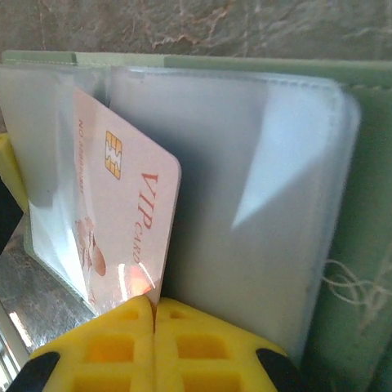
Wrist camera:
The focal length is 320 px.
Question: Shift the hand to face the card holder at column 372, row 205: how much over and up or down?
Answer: Right 37mm / up 47mm

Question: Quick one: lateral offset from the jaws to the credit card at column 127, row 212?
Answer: Left 8mm

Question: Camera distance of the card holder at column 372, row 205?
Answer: 54mm

